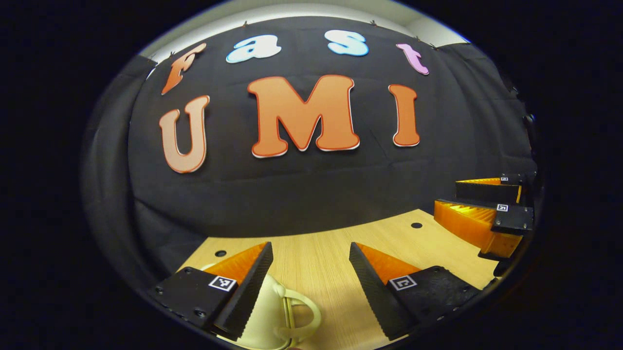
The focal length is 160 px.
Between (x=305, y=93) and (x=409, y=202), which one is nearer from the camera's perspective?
(x=305, y=93)

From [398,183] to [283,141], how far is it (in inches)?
21.86

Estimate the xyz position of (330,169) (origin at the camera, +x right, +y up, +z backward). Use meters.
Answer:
(0.076, 0.039, -0.599)

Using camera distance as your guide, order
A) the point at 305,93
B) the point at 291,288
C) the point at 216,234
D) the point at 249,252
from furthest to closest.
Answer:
the point at 216,234 → the point at 305,93 → the point at 291,288 → the point at 249,252

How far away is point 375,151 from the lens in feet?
1.974

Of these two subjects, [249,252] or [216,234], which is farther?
[216,234]

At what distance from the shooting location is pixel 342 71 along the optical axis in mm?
483

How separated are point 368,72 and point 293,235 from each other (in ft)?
2.951

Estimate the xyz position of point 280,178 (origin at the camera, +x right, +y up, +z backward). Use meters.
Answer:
(-0.114, 0.001, -0.573)

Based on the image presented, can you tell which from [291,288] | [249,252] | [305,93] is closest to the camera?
[249,252]

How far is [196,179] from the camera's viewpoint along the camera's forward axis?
0.509 m

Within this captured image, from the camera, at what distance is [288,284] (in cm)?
35.7

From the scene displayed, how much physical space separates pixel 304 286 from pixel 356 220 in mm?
434

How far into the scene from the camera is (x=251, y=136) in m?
0.506

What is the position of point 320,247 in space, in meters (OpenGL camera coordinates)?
(0.038, -0.303, -0.546)

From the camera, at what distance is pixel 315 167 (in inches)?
23.10

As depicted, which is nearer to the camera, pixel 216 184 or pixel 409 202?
pixel 216 184

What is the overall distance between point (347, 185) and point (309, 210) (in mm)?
195

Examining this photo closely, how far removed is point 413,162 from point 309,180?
0.497 metres

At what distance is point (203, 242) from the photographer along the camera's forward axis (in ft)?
1.931

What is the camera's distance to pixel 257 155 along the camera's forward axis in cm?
52.2

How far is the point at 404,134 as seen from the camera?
0.578 meters

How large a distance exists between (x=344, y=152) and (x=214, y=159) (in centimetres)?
49.7
